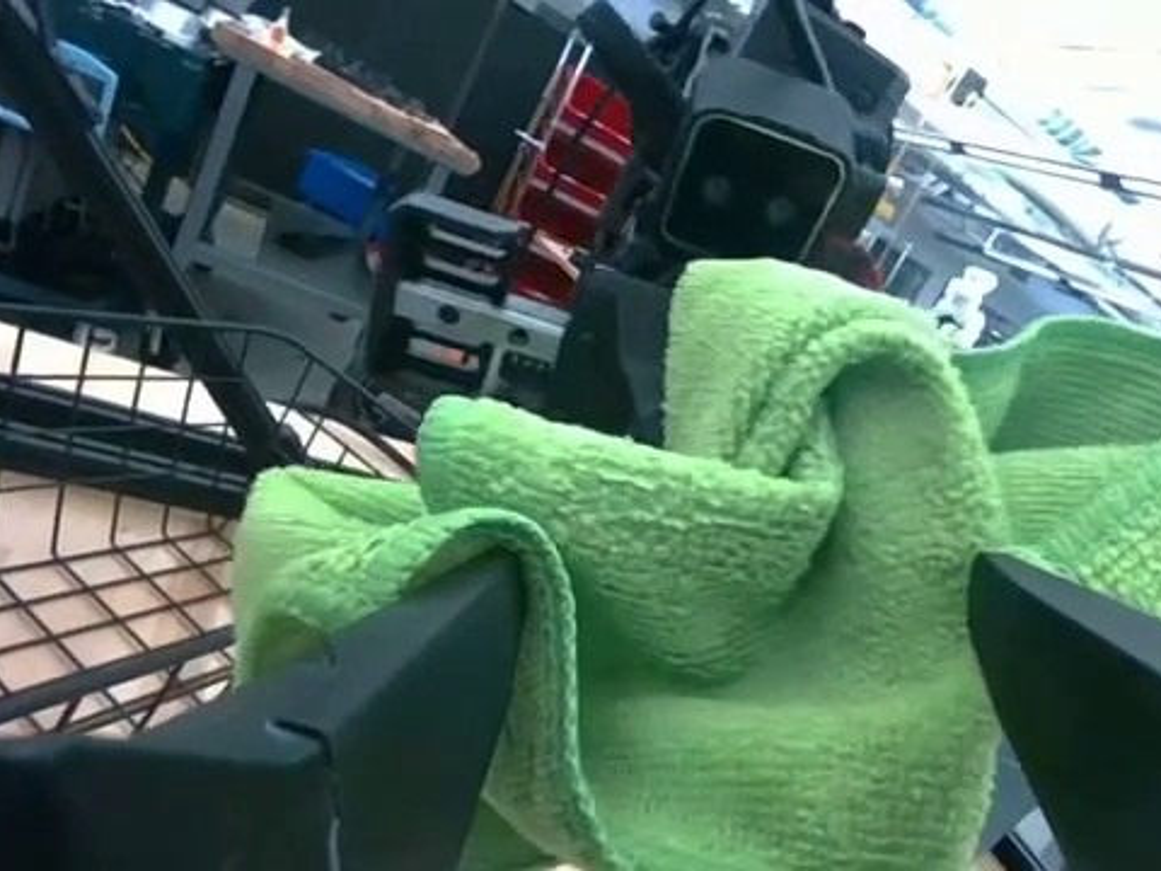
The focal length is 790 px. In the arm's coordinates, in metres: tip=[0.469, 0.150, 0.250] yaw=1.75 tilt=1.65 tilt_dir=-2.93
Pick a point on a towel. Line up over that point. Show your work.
Towel: at (721, 506)
Going straight down, the gripper lands at: (747, 586)
Offset right in the image ≈ -0.009 m
Offset up in the image ≈ -0.003 m
Image right, in the arm's axes = (cos(yaw), sin(yaw)) = (cos(1.75), sin(1.75)) = (-0.178, 0.984)
Image up, in the arm's axes = (-sin(yaw), cos(yaw)) = (-0.984, -0.178)
Move = offset right × image right + offset up × image up = -0.009 × (-0.178, 0.984) + (-0.003) × (-0.984, -0.178) = (0.005, -0.008) m
Goal = tip + move = (0.469, 0.150) + (0.005, -0.008) = (0.474, 0.142) m
Length of the move = √(0.005² + (-0.008)²) = 0.009 m
Lined up before moving (within 0.02 m)? 0.009 < 0.02, so yes
